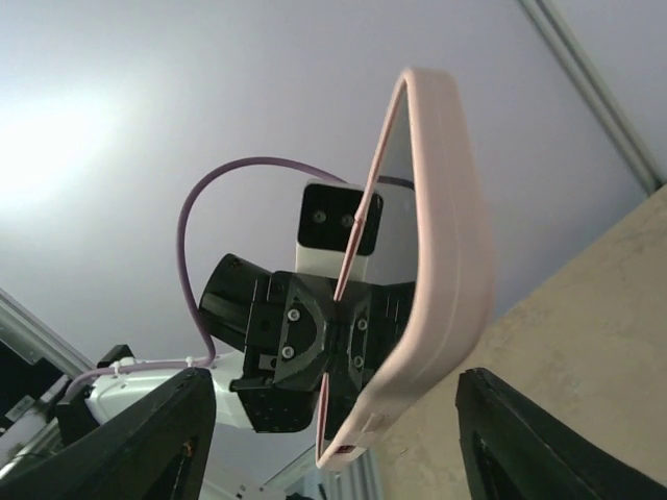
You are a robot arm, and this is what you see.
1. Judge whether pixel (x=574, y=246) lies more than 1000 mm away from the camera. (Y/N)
N.
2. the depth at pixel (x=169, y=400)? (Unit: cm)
7.6 cm.
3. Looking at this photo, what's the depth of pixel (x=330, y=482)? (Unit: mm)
731 mm.
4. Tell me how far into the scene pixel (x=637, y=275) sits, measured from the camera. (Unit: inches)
23.3 in.
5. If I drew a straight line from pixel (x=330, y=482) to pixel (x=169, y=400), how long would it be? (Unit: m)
0.766 m.
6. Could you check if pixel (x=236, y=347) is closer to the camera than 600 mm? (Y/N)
Y.
